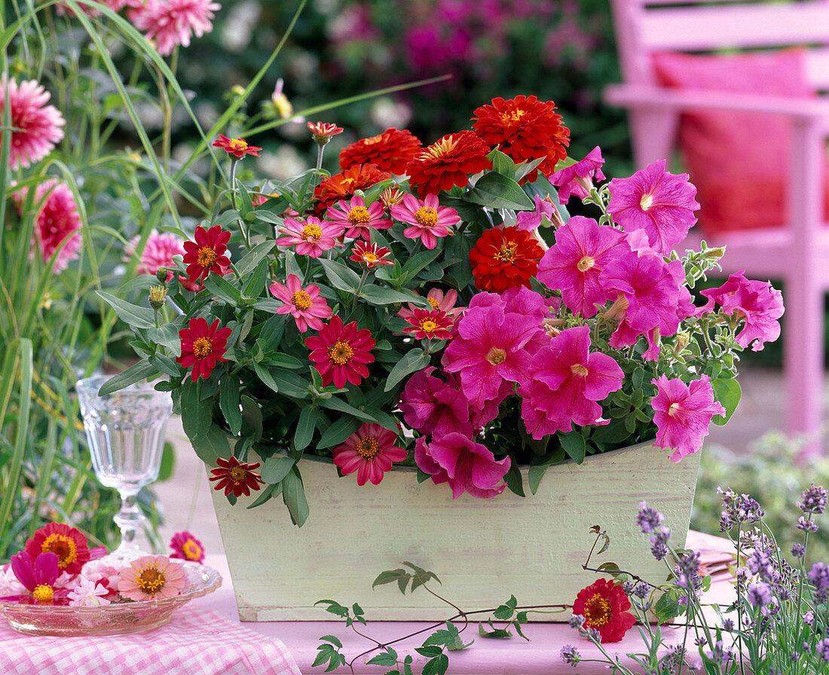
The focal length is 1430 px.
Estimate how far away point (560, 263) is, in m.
1.15
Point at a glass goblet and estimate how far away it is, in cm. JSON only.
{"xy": [125, 446], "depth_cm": 130.2}
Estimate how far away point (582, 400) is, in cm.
112.4
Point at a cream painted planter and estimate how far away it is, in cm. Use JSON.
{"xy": [448, 536], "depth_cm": 122.0}
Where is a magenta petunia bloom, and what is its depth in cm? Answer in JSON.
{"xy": [581, 263], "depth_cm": 115.3}
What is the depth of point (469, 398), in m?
1.13
